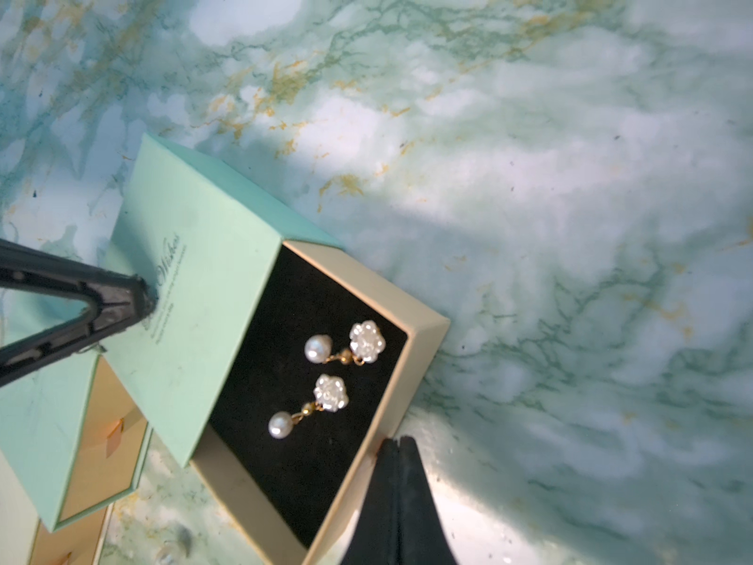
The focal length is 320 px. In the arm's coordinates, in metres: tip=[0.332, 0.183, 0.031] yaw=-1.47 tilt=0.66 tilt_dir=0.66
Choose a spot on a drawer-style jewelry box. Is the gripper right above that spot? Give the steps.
Drawer-style jewelry box: pixel (190, 275)
Where the gripper would land: (411, 431)
Error right in the image: about -0.074 m
Error up in the image: about 0.053 m
Image right, in the arm's axes = (cos(yaw), sin(yaw)) = (cos(-1.47), sin(-1.47)) = (0.101, -0.995)
Image up, in the arm's axes = (-sin(yaw), cos(yaw)) = (0.995, 0.101)
Move = error right * image right + error up * image up = -0.074 * (0.101, -0.995) + 0.053 * (0.995, 0.101) = (0.045, 0.079) m
Target = tip + move = (0.332, 0.183) + (0.045, 0.079) = (0.377, 0.262) m
Length of the move = sqrt(0.045^2 + 0.079^2) = 0.091 m
Lined up (within 0.02 m)? 0.091 >= 0.02, so no
